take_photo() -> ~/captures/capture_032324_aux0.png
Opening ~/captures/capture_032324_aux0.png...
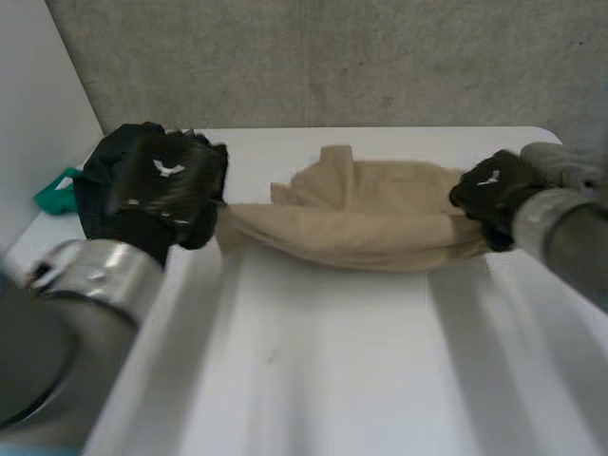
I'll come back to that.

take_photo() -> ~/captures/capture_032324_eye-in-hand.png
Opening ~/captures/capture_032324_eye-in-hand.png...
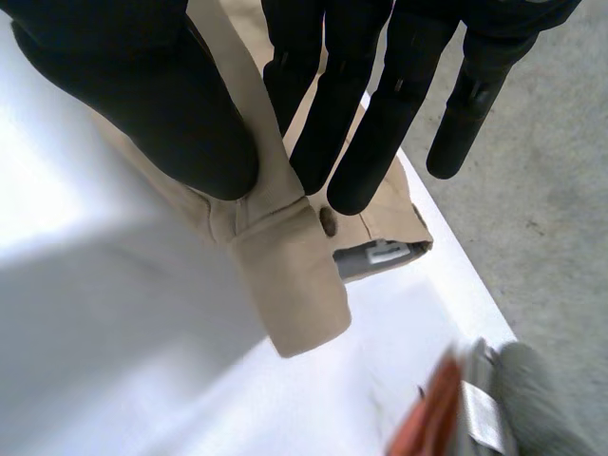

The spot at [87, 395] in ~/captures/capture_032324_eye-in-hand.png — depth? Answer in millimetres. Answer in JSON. {"answer_mm": 171}
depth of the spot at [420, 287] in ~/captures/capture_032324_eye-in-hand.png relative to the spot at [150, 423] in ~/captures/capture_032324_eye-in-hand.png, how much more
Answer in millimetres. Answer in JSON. {"answer_mm": 258}
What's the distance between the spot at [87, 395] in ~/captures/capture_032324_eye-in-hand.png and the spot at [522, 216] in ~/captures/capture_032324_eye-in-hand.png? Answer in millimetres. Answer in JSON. {"answer_mm": 583}
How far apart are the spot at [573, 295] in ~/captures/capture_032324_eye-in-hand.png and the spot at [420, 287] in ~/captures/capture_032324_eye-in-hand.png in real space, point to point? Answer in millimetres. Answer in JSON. {"answer_mm": 281}
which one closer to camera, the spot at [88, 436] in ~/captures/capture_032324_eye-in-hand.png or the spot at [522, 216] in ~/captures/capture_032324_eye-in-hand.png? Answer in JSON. {"answer": "spot at [88, 436] in ~/captures/capture_032324_eye-in-hand.png"}
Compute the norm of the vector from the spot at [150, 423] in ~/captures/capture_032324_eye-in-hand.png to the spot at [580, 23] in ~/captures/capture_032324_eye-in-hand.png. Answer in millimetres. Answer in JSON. {"answer_mm": 616}
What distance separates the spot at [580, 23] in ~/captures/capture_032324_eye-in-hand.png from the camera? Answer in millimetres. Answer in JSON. {"answer_mm": 463}
